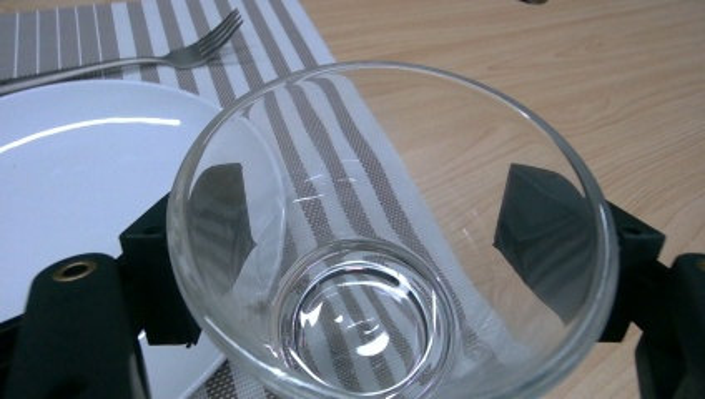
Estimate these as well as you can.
> How far into the scene is the fork at (178, 54), counting from the camera? (Unit: inches)
10.5 in.
> Checking: how far is the surface at (645, 137) from my camera right now? (Unit: inches)
11.1 in.
> Depth estimate for the surface at (394, 37), please. (Unit: inches)
12.4 in.
> How far from the camera would you say the surface at (669, 132) is? (Unit: inches)
11.4 in.
> Is the surface at (408, 45) nearer the camera than the surface at (110, 300), or is it the reverse?
The surface at (110, 300).
> Hey, which is nearer the camera, the surface at (160, 290) or the surface at (202, 368)?
The surface at (160, 290).
